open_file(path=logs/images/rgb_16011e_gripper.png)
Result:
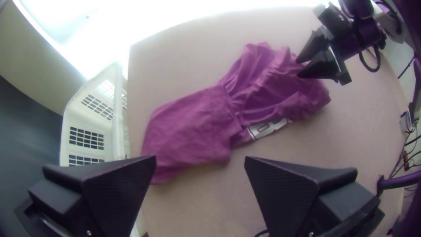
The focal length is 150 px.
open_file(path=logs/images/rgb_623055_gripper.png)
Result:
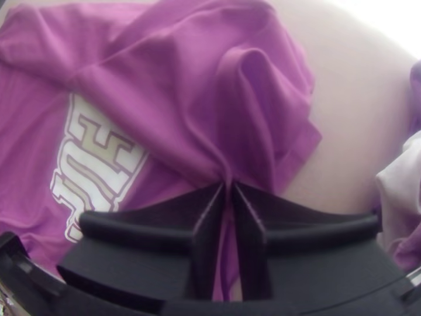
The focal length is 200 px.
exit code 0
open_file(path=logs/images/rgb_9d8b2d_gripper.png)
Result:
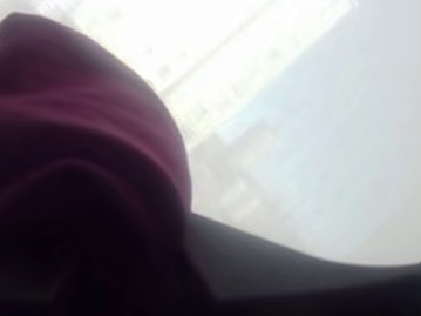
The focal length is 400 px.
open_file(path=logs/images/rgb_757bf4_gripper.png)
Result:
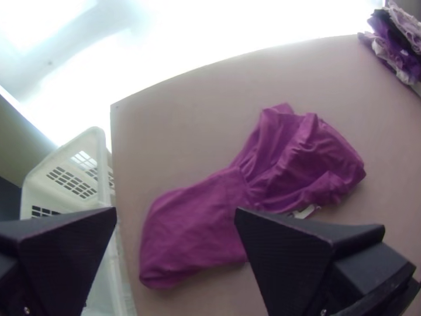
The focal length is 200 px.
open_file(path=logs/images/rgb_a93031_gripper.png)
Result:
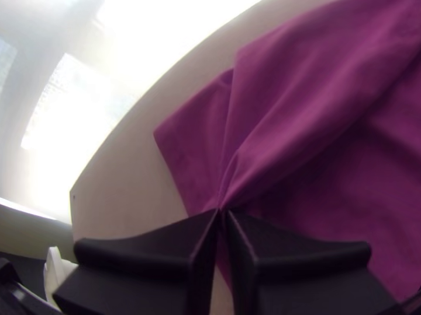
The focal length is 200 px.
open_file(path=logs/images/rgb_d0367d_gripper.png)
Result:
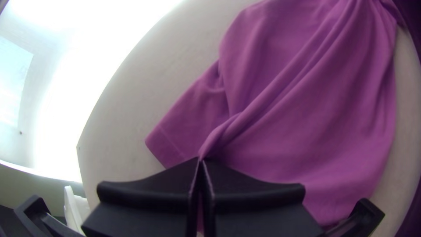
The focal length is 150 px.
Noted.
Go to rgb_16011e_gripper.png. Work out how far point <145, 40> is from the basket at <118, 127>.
around 13.7 in
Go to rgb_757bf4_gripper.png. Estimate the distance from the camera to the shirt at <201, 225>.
around 11.3 in
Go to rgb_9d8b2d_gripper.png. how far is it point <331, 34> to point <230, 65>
around 5.2 in
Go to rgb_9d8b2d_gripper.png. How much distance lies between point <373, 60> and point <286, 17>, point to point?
around 5.4 in
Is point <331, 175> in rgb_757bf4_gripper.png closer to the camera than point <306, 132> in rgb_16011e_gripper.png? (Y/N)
N
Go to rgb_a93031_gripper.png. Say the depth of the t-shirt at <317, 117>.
around 4.0 in
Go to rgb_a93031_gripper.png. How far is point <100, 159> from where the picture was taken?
around 10.5 in
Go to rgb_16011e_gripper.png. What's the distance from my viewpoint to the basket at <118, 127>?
around 12.5 in
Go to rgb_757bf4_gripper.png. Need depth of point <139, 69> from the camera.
around 24.3 in
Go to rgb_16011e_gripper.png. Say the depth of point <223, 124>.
around 10.6 in
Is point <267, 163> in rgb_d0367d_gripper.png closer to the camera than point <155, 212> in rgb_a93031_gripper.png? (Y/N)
Y
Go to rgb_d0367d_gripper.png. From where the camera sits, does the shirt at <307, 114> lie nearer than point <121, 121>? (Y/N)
Y
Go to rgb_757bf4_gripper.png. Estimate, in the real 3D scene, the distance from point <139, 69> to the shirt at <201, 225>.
around 22.4 in
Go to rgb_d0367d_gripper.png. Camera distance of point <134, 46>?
around 10.1 in
